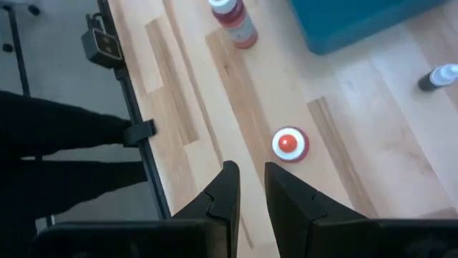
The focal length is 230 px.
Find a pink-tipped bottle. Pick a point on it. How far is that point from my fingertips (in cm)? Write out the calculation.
Where the fingertips would meet: pixel (252, 170), depth ≈ 10.9 cm
Pink-tipped bottle: pixel (240, 28), depth ≈ 27.0 cm
Ahead = object depth - fingertip depth = 27.0 - 10.9 = 16.1 cm
Right of the fingertips ≈ 0.2 cm
Down from the fingertips ≈ -13.8 cm
Distance = sqrt(ahead^2 + right^2 + down^2) = sqrt(16.1^2 + 0.2^2 + (-13.8)^2) = 21.2 cm
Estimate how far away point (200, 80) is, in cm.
33.9
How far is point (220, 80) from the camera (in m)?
0.329
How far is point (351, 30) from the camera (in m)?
0.227
